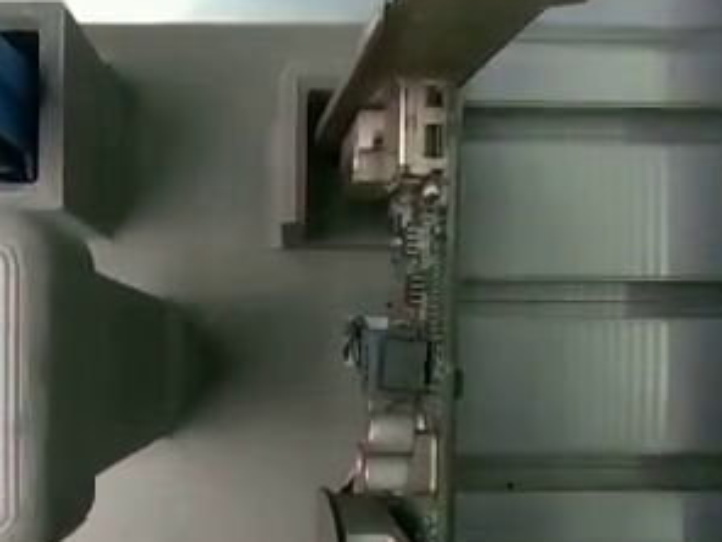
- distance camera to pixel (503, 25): 11.1cm.
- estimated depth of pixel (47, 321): 7.5cm.
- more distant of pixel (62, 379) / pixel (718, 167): Pixel (718, 167).
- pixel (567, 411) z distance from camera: 22.0cm.
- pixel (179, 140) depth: 21.7cm.
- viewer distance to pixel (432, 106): 13.8cm.
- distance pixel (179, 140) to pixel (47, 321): 14.6cm.
